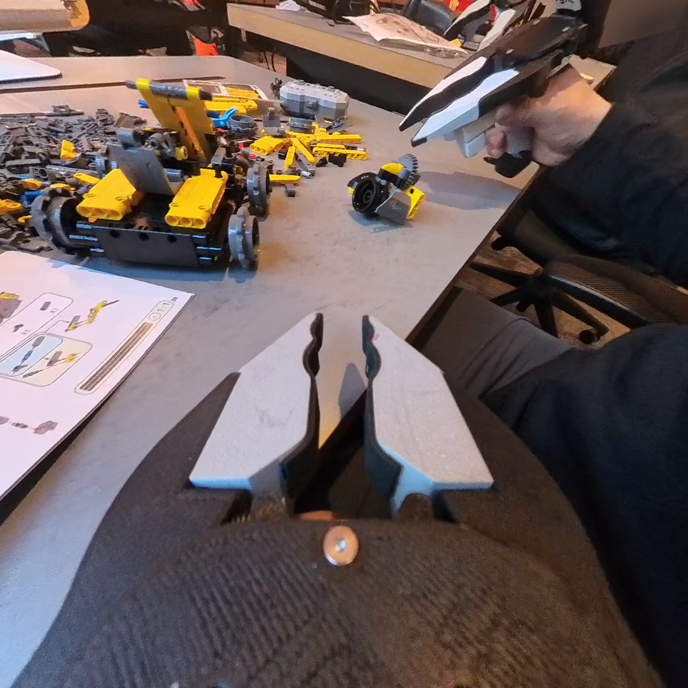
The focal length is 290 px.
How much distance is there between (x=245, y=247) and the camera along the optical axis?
0.630 ft

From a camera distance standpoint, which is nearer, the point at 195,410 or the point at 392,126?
the point at 195,410

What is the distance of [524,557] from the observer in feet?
0.17

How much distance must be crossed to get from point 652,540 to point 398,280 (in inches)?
7.57

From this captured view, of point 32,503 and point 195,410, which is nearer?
point 195,410

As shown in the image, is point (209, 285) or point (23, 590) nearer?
point (23, 590)

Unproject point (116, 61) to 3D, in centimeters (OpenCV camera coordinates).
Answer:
(-40.9, -50.9, 52.1)

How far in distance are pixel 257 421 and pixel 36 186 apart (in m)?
0.31

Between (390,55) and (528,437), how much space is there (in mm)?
662

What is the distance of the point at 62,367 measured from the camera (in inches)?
5.68

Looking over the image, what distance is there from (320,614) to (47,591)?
0.389 feet

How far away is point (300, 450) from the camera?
0.230 ft

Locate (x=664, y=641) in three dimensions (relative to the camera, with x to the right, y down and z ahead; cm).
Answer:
(11.8, 11.0, 10.6)

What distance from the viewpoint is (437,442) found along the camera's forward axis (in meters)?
0.07

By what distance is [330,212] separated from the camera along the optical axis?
0.933ft

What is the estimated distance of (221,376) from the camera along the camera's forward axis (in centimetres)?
15.6

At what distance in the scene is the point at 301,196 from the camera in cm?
29.7
